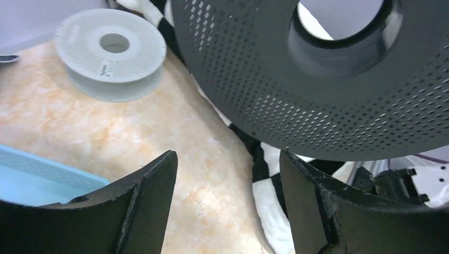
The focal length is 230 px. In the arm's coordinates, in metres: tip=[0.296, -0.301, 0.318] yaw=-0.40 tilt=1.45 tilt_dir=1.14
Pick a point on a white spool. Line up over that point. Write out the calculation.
White spool: pixel (111, 47)
Going straight down, the gripper lands at: (177, 229)
Error right in the picture ≈ -0.184 m
Error up in the picture ≈ 0.324 m
Picture right, in the arm's axes = (cos(yaw), sin(yaw)) = (cos(-0.40), sin(-0.40)) = (0.921, -0.389)
Picture up, in the arm's axes = (-sin(yaw), cos(yaw)) = (0.389, 0.921)
Move = error right · picture right + error up · picture up = -0.184 · (0.921, -0.389) + 0.324 · (0.389, 0.921) = (-0.043, 0.370) m
New position = tip + move = (0.296, -0.301) + (-0.043, 0.370) = (0.253, 0.069) m
Distance to move = √((-0.043)² + 0.370²) = 0.372 m
Lined up to begin with (within 0.02 m)? 0.372 ≥ 0.02, so no
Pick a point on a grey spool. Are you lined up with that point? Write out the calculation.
Grey spool: pixel (342, 100)
Going straight down, the gripper lands at: (177, 229)
Error right in the picture ≈ 0.058 m
Error up in the picture ≈ 0.025 m
Picture right, in the arm's axes = (cos(yaw), sin(yaw)) = (cos(-0.40), sin(-0.40)) = (0.921, -0.389)
Picture up, in the arm's axes = (-sin(yaw), cos(yaw)) = (0.389, 0.921)
Move = error right · picture right + error up · picture up = 0.058 · (0.921, -0.389) + 0.025 · (0.389, 0.921) = (0.063, 0.000) m
New position = tip + move = (0.296, -0.301) + (0.063, 0.000) = (0.359, -0.301) m
Distance to move = √(0.063² + 0.000²) = 0.063 m
Lined up (within 0.02 m)? 0.063 ≥ 0.02, so no
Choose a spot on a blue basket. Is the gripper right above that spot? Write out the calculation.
Blue basket: pixel (39, 182)
Going straight down, the gripper lands at: (177, 229)
Error right in the picture ≈ -0.222 m
Error up in the picture ≈ 0.054 m
Picture right, in the arm's axes = (cos(yaw), sin(yaw)) = (cos(-0.40), sin(-0.40)) = (0.921, -0.389)
Picture up, in the arm's axes = (-sin(yaw), cos(yaw)) = (0.389, 0.921)
Move = error right · picture right + error up · picture up = -0.222 · (0.921, -0.389) + 0.054 · (0.389, 0.921) = (-0.183, 0.136) m
New position = tip + move = (0.296, -0.301) + (-0.183, 0.136) = (0.113, -0.165) m
Distance to move = √((-0.183)² + 0.136²) = 0.228 m
Lined up (within 0.02 m)? 0.228 ≥ 0.02, so no
